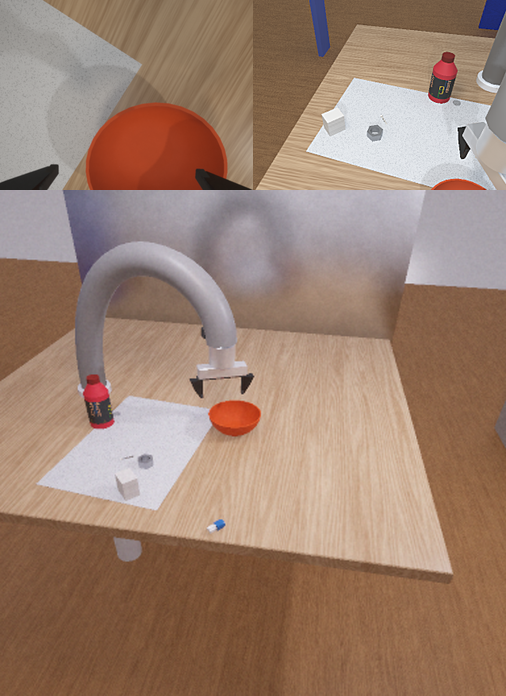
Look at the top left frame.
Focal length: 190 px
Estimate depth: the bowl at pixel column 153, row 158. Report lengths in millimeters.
215 mm.
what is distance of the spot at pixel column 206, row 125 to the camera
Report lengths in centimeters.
16.2 cm.
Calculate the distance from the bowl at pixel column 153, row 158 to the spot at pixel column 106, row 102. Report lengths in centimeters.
8.5 cm.
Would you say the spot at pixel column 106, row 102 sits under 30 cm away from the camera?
Yes.
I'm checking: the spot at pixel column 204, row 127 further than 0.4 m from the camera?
No.
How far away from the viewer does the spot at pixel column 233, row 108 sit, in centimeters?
20.8 cm.
